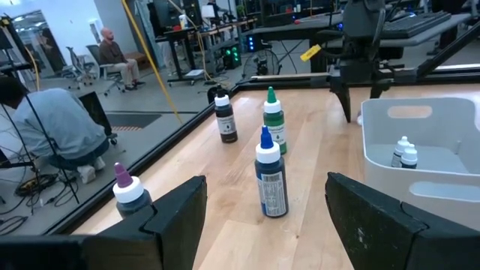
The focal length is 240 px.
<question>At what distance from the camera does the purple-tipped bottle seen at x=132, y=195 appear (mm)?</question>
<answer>249mm</answer>
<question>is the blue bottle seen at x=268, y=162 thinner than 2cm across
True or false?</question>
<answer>false</answer>
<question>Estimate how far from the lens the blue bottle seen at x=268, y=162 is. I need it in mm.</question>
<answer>271mm</answer>
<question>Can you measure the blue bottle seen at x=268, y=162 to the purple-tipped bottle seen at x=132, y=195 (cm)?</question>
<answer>14.8cm</answer>
